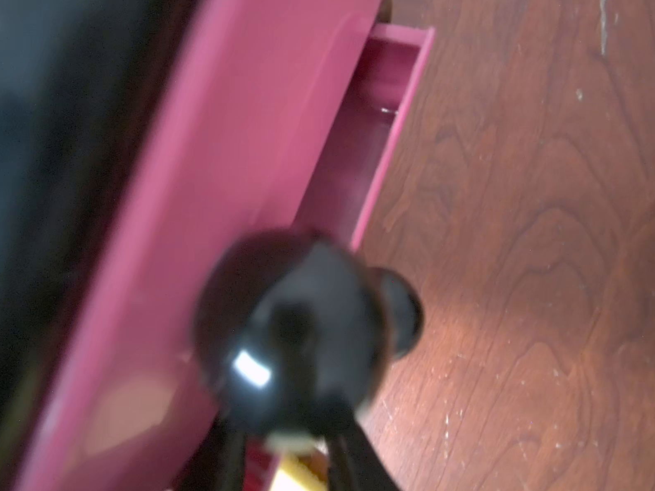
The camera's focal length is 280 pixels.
### The spot at pixel column 501, row 275: less than 9 in from camera?
yep

### Would the spot at pixel column 504, row 206 be more than 3.5 in from the camera in this shot?
yep

### How far does the spot at pixel column 517, row 339 lie from the point of view of this shot?
7.3 in

### Estimate the distance from the camera to the spot at pixel column 462, row 234.
7.5 in

### which of the spot at pixel column 580, row 143 and the spot at pixel column 259, row 463 does the camera see from farther away
the spot at pixel column 580, row 143

### How far does the spot at pixel column 259, row 463 sit from the spot at pixel column 504, row 206?
7.4 in

### I want to know how far the spot at pixel column 514, row 107 is from the camera.
7.7 in

